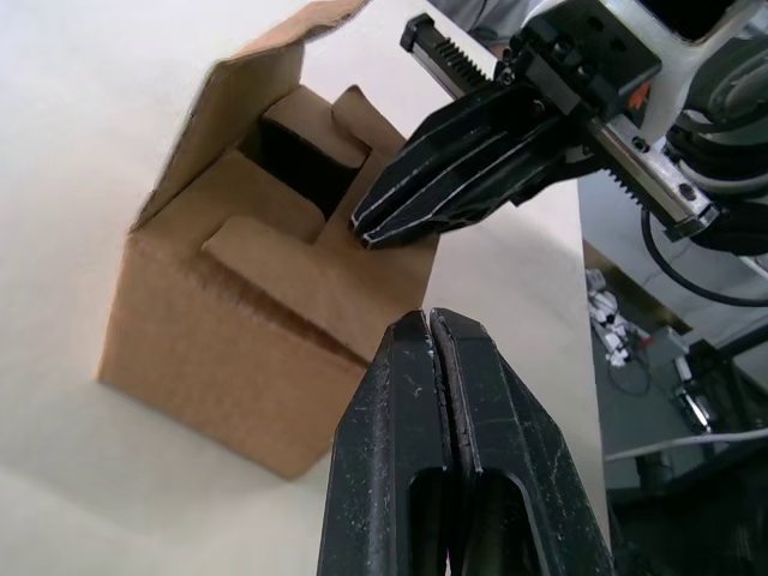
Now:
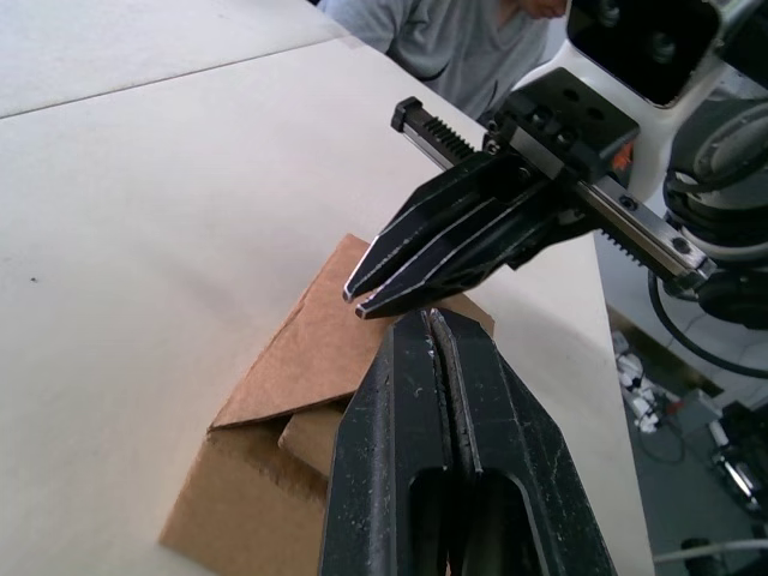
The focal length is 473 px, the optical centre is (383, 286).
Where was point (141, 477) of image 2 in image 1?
[77, 320]
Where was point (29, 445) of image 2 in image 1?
out of view
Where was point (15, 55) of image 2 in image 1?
out of view
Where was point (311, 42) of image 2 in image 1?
out of view
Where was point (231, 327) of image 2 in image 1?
hidden
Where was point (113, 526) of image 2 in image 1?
[46, 361]
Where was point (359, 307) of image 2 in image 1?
moved
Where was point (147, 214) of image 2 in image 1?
[89, 73]
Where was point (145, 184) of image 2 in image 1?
[88, 42]
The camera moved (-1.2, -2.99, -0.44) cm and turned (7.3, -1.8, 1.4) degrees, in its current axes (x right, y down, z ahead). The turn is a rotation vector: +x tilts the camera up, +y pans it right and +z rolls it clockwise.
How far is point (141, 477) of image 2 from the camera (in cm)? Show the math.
Match in image 1: (77, 320)
Lens distortion: small
Without the rotation = (77, 320) rotated by (-7.3, 1.8, -1.4) degrees = (94, 388)
Shift in y = 388 - 477 = -89 px
Pixels from centre = 388 - 286 = 102 px
Depth = (focal length * move down - pixels from centre * move ahead) / shift = (473 * (-2.99) - 102 * (-0.44)) / (-89) = (-1414.27 - (-44.88)) / (-89) = -1369.39 / (-89) = 15.4 cm
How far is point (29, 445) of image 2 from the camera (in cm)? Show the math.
Match in image 1: out of view, so can't triangulate
Depth ~ 14.1 cm
